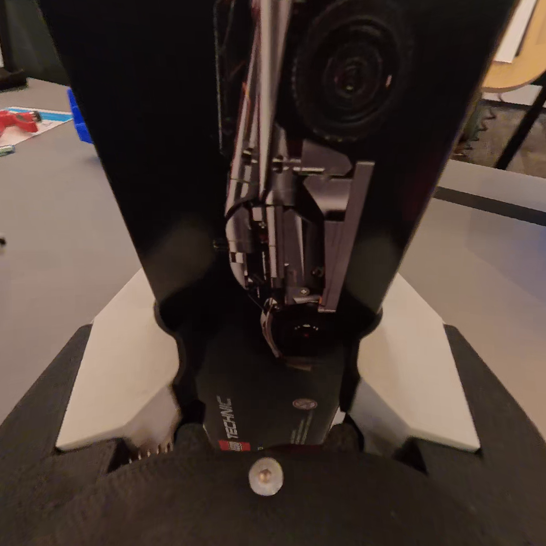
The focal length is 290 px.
What's the depth to the spot at pixel column 405, row 199?
Answer: 2.4 inches
The spot at pixel column 280, row 418 vs the spot at pixel column 503, row 52, which is nearer the lens?
Answer: the spot at pixel column 280, row 418
How far off is the spot at pixel column 373, row 387 from whoever took this picture?
Answer: 2.7 inches
How long would a straight line from the spot at pixel column 373, row 387 to the spot at pixel column 405, row 199 be?
Answer: 1.7 inches
From the camera, how far is the spot at pixel column 533, row 86?
Answer: 132.5 inches
Straight-line distance, the spot at pixel column 223, row 278 to the spot at pixel column 280, row 418?
Answer: 3.1 inches
The spot at pixel column 209, row 357 — depth?
Answer: 4.0 inches
